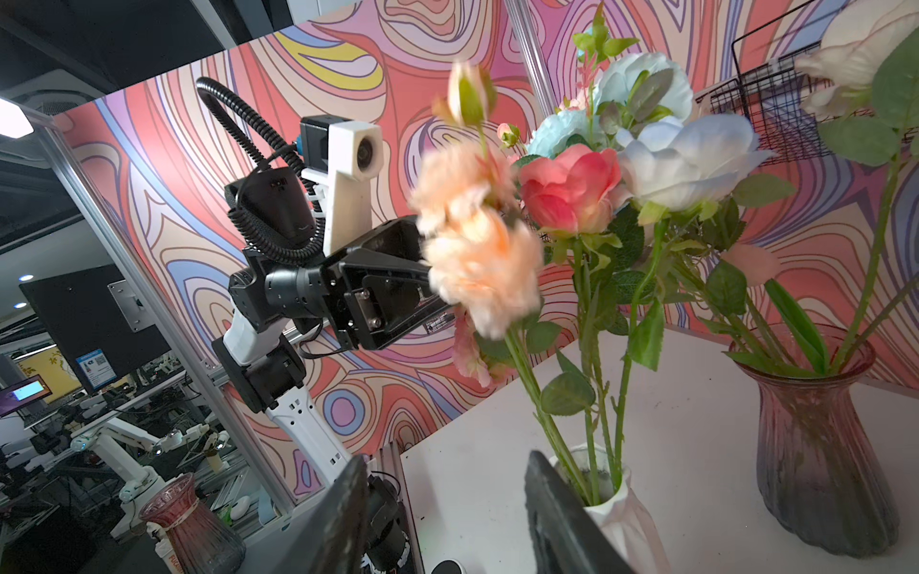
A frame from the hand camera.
how should u move the fingers to reach the pale blue rose (side, height, depth)
Report lengths in cm.
Answer:
13.9 centimetres to the right, then 6.6 centimetres up, then 12.6 centimetres forward
